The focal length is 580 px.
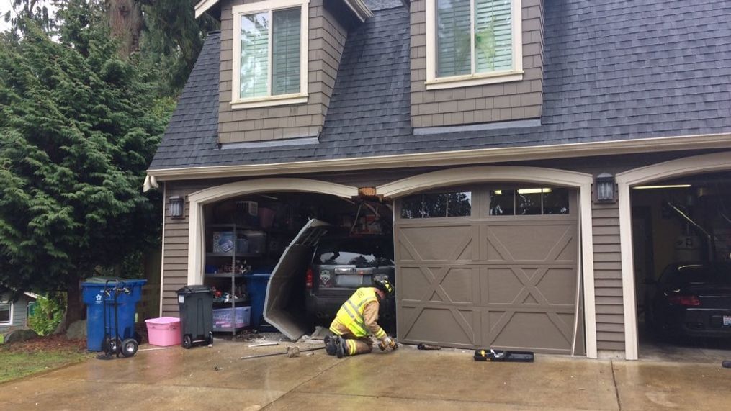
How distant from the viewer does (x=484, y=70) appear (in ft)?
26.0

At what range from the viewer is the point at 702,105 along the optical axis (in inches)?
270

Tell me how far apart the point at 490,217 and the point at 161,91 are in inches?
523

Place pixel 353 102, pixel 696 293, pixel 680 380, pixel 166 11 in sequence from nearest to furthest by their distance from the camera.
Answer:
1. pixel 680 380
2. pixel 696 293
3. pixel 353 102
4. pixel 166 11

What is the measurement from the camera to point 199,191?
29.3ft

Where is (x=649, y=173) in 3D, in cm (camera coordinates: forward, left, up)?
(690, -341, 39)

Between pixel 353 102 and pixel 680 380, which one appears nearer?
pixel 680 380

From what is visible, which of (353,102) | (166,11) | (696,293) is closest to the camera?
(696,293)

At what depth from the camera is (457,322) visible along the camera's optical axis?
7.57m

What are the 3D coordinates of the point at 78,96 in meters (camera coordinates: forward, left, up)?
(9.15, 4.56, 1.73)

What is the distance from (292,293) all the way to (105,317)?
2.75 meters

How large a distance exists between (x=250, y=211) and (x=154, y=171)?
1.64 meters

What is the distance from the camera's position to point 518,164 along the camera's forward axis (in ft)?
24.2

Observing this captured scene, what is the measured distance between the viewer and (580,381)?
5879mm

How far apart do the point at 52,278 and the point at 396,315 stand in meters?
5.39

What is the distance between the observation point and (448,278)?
7.66m

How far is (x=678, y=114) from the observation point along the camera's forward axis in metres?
6.88

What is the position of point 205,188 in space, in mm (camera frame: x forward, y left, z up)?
(8938, 2482, 257)

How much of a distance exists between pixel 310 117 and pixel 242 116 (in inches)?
45.5

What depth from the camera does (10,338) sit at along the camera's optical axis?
9.42 metres

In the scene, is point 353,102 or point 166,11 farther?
point 166,11

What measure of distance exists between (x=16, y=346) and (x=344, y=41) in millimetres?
7034

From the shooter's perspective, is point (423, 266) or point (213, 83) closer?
point (423, 266)
